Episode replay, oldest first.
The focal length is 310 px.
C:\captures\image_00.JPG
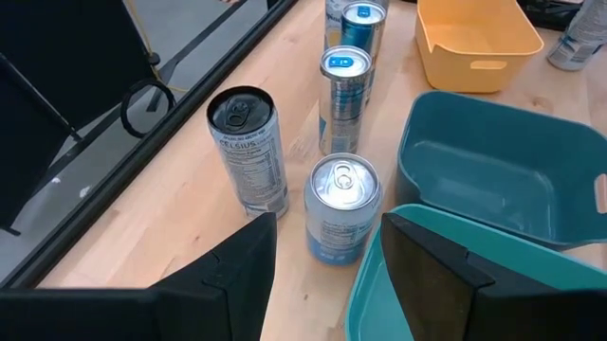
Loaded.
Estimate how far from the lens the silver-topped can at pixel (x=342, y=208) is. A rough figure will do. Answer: 24 cm.
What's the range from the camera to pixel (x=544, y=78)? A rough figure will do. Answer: 52 cm.
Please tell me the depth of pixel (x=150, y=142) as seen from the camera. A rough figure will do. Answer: 42 cm.
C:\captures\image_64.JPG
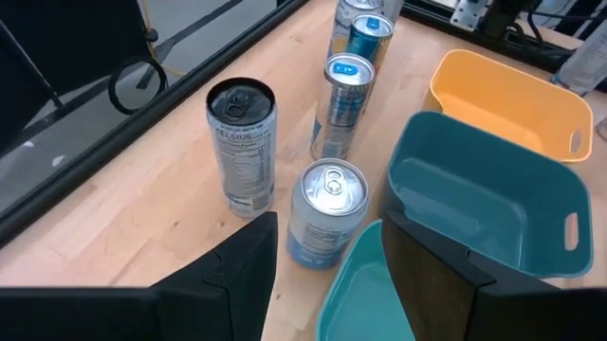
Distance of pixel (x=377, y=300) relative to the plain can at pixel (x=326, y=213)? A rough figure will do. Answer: 14 cm.
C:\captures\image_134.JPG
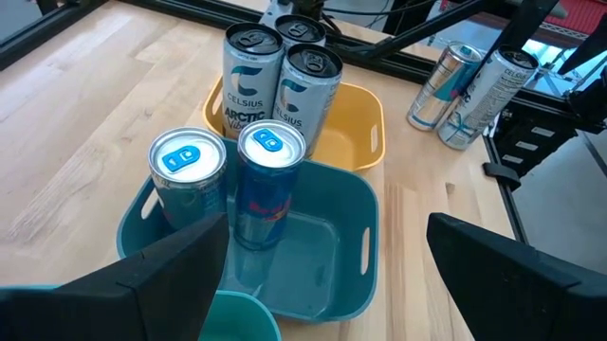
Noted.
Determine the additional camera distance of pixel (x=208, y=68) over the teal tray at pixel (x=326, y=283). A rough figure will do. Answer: 19 cm.
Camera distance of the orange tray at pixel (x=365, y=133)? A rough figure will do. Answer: 42 cm.
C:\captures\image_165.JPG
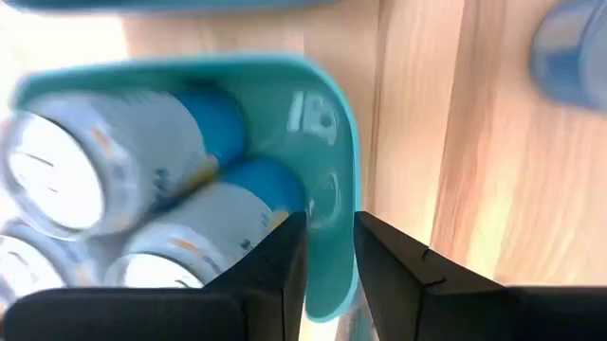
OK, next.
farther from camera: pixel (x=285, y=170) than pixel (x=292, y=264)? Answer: Yes.
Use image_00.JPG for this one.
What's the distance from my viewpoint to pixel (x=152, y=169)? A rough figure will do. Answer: 41 cm.
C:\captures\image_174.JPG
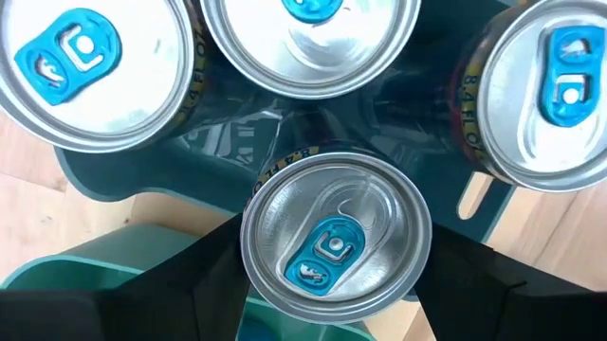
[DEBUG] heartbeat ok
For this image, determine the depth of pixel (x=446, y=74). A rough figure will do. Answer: 10 cm.
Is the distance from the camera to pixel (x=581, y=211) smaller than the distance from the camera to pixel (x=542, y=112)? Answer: No.
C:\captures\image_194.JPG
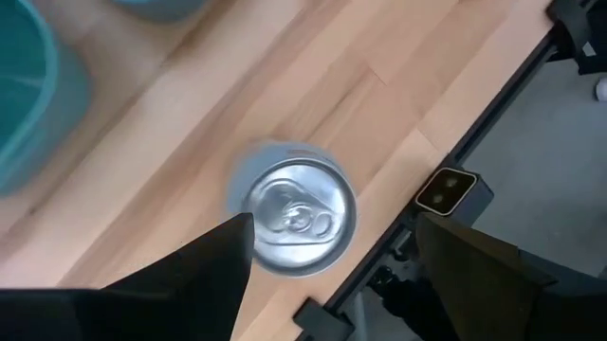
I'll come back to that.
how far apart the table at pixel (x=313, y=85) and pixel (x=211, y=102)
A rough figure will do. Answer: 8 cm.
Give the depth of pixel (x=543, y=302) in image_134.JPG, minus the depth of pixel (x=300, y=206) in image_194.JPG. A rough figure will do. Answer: -7 cm.
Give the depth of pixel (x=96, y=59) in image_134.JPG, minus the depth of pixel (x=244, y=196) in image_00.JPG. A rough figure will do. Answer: 15 cm.
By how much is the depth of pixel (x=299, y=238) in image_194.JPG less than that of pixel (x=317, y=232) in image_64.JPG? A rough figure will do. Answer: 12 cm.
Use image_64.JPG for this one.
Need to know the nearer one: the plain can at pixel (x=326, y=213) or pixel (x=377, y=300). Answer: The plain can at pixel (x=326, y=213).
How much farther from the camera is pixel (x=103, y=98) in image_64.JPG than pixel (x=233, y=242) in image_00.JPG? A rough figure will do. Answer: 150 cm.
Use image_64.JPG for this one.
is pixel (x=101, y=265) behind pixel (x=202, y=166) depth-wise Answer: No.
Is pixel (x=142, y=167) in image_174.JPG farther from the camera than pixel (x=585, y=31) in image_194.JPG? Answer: No.
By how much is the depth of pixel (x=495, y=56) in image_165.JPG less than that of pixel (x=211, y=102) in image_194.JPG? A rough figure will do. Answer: 6 cm.
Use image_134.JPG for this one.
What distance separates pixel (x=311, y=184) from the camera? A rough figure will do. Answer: 33 cm.
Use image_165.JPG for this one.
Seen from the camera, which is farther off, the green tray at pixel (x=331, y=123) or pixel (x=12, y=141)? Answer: The green tray at pixel (x=331, y=123).
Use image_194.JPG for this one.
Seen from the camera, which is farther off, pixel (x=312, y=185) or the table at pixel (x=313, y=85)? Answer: The table at pixel (x=313, y=85).
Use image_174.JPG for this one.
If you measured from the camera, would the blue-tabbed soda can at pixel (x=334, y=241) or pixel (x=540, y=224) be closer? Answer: The blue-tabbed soda can at pixel (x=334, y=241).
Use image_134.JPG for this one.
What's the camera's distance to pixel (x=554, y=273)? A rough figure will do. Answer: 6 cm.
